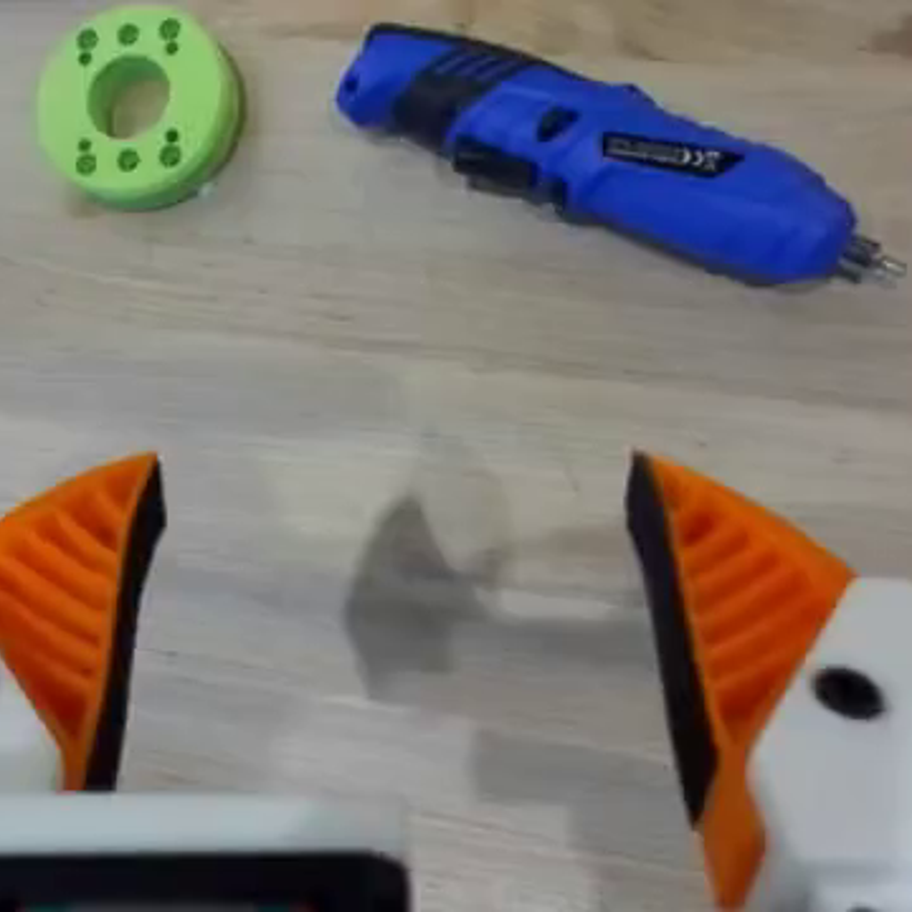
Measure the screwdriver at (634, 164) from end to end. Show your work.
Actual span ~ 22.1 cm
Endpoints: (351, 63), (880, 253)
Apparent span = sqrt((880 - 351)**2 + (253 - 63)**2) = 562 px
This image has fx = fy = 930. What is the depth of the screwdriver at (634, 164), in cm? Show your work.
Depth = focal length * actual span / apparent span = 930 * 22.1 / 562 = 36.6 cm
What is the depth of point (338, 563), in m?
0.39
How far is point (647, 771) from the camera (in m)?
0.36
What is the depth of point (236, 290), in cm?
40.5
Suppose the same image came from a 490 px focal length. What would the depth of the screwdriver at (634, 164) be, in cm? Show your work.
Depth = focal length * actual span / apparent span = 490 * 22.1 / 562 = 19.3 cm
